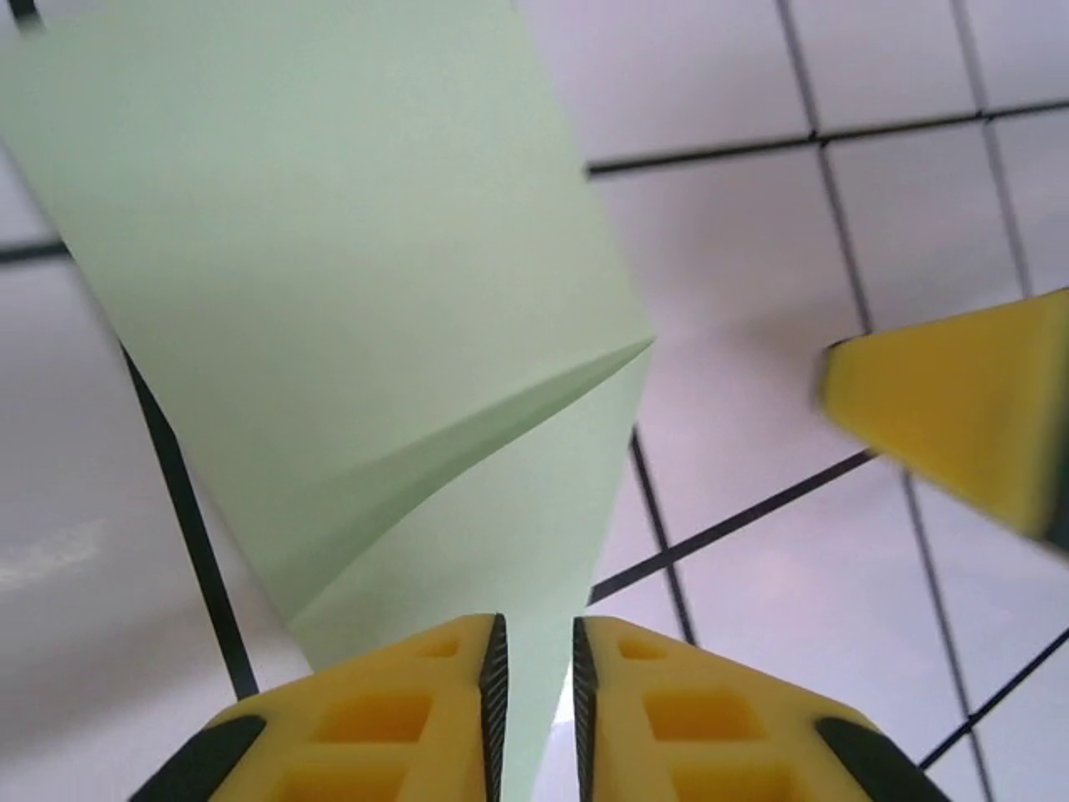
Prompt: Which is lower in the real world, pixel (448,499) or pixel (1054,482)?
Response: pixel (448,499)

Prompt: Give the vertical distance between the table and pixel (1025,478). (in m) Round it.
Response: approx. 0.09 m

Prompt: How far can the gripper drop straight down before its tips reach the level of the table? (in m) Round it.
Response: approx. 0.05 m

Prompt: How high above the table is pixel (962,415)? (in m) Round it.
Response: approx. 0.08 m

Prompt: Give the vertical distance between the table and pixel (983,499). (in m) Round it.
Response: approx. 0.08 m

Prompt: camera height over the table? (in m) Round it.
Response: approx. 0.14 m

